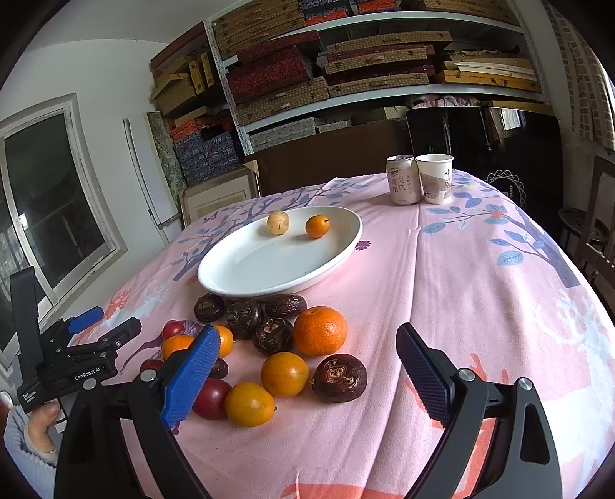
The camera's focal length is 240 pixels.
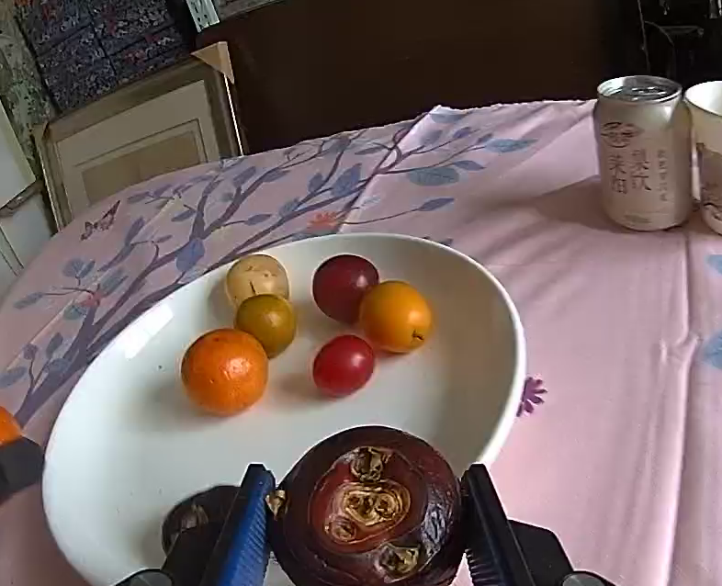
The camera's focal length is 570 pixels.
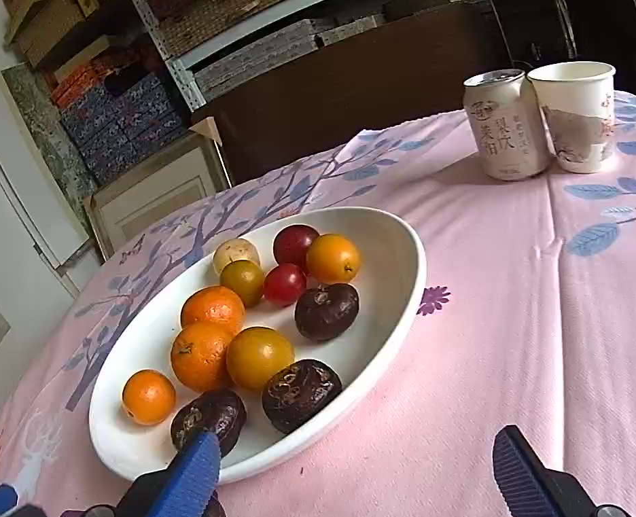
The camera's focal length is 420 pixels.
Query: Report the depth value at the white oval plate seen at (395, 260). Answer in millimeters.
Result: Looking through the camera, the white oval plate seen at (395, 260) is about 269 millimeters away.
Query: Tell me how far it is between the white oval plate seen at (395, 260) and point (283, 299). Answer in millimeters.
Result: The 3D distance between the white oval plate seen at (395, 260) and point (283, 299) comes to 84 millimeters.
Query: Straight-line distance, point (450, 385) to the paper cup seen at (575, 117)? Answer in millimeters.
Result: In the real scene, point (450, 385) and the paper cup seen at (575, 117) are separated by 231 millimeters, point to point.
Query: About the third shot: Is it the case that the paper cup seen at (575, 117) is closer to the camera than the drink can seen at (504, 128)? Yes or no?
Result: yes
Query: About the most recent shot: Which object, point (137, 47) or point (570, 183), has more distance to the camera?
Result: When point (137, 47) and point (570, 183) are compared by camera distance, the farther is point (137, 47).
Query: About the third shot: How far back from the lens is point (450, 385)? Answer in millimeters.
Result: Point (450, 385) sits 193 millimeters from the camera.
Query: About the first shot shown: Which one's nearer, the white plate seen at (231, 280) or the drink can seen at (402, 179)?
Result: In the comparison between the white plate seen at (231, 280) and the drink can seen at (402, 179), the closer to the camera is the white plate.
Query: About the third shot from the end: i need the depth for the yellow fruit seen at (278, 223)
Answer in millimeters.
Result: The camera is separated from the yellow fruit seen at (278, 223) by 427 millimeters.
